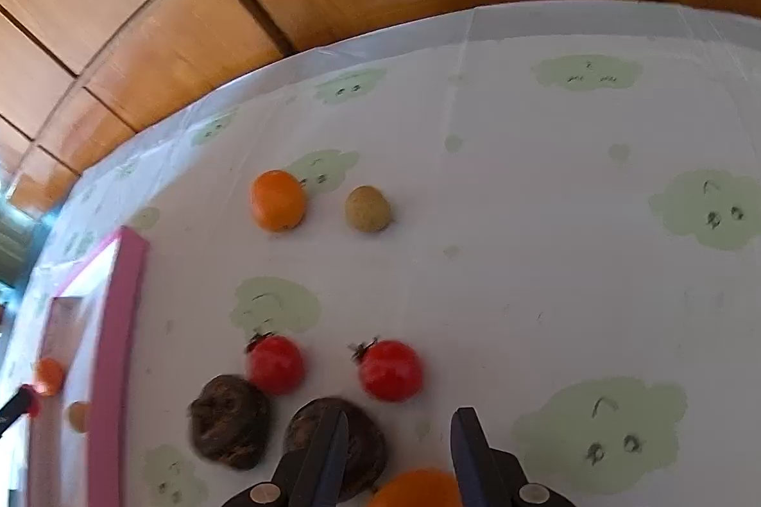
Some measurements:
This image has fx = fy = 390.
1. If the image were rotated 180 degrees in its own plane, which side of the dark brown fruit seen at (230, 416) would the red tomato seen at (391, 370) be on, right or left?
left
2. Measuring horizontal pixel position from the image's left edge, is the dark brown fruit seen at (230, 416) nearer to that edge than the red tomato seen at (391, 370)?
yes
